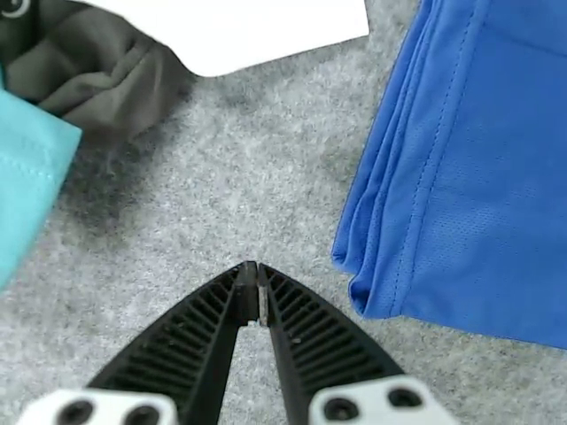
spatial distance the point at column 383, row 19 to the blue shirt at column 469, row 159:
6.5cm
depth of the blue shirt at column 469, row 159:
16.3cm
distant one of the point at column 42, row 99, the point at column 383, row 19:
the point at column 383, row 19
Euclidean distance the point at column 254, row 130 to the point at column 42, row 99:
7.4cm
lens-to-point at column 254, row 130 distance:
16.2cm
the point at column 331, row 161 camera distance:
16.6cm
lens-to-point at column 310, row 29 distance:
14.7cm
